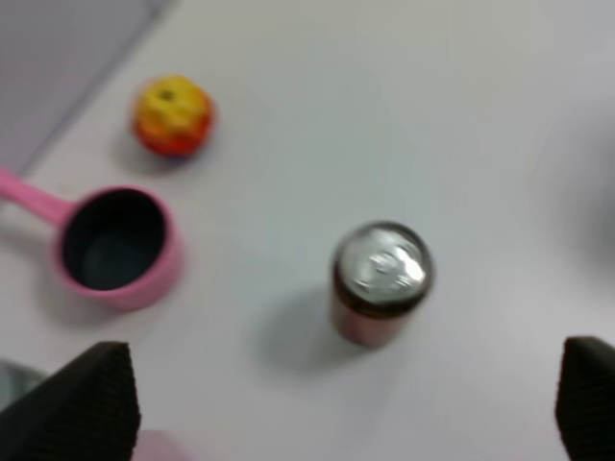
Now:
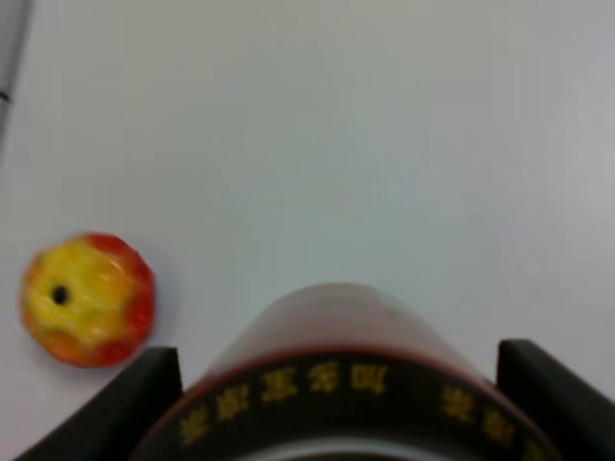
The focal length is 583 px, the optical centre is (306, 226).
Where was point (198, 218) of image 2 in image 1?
[278, 102]
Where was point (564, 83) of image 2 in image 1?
[512, 80]
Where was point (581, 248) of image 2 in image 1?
[501, 166]
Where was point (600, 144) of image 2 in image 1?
[524, 115]
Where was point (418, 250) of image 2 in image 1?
[406, 147]
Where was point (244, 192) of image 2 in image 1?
[311, 94]
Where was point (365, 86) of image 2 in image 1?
[398, 56]
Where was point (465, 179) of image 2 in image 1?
[444, 116]
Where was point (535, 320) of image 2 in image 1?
[465, 199]
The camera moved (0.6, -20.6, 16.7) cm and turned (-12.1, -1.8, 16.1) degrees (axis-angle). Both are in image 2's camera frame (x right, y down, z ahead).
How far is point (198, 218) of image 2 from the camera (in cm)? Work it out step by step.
Match in image 1: (278, 102)
Lens distortion: small
Without the rotation = (278, 102) rotated by (12.1, 1.8, -16.1) degrees = (241, -21)
Disparity in y = -21 - 218 = -239 px
Pixels from centre = -21 - 226 = -247 px
Depth = (focal length * move down - pixels from centre * move ahead) / disparity = (583 * (-20.6) - (-247) * 16.7) / (-239) = (-12009.8 - (-4124.9)) / (-239) = -7884.9 / (-239) = 33.0 cm
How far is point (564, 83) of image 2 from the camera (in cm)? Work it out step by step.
Match in image 1: (512, 80)
Lens distortion: small
Without the rotation = (512, 80) rotated by (12.1, 1.8, -16.1) degrees = (481, -123)
Disparity in y = -123 - 83 = -206 px
Pixels from centre = -123 - 226 = -349 px
Depth = (focal length * move down - pixels from centre * move ahead) / disparity = (583 * (-20.6) - (-349) * 16.7) / (-206) = (-12009.8 - (-5828.3)) / (-206) = -6181.5 / (-206) = 30.0 cm
